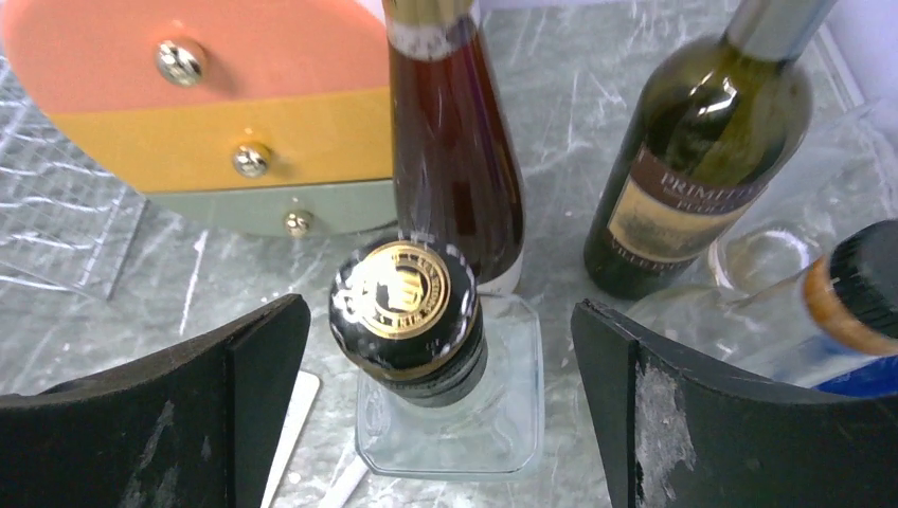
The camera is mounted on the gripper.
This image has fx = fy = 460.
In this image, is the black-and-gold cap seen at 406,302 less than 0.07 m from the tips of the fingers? yes
